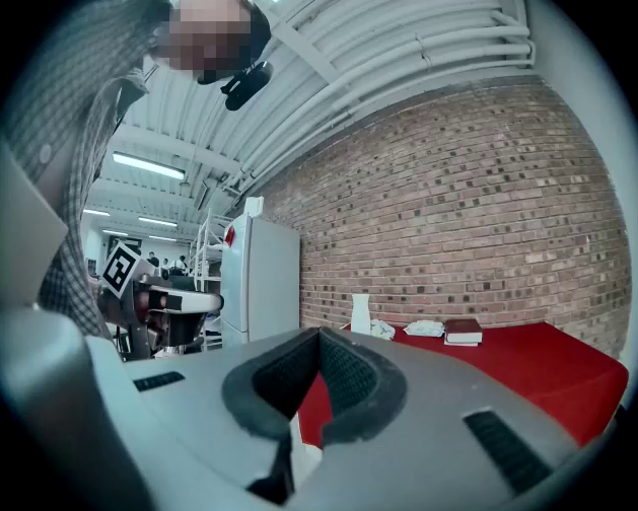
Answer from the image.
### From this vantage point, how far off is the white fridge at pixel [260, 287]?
41.4 in

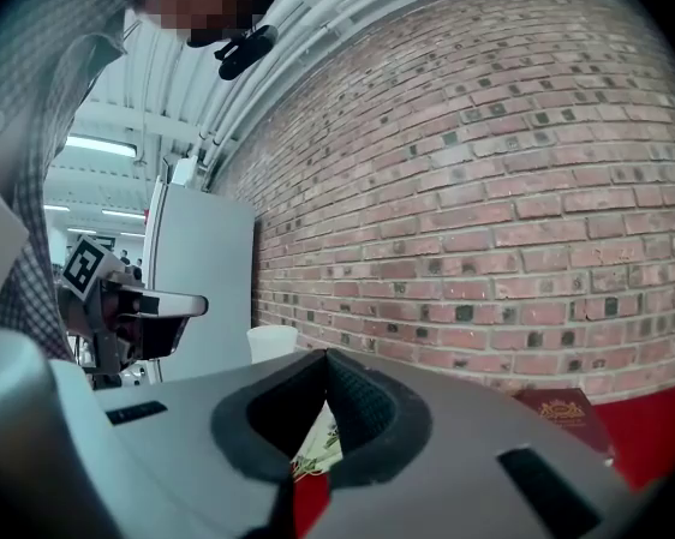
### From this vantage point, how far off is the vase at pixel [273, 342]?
9.4 in

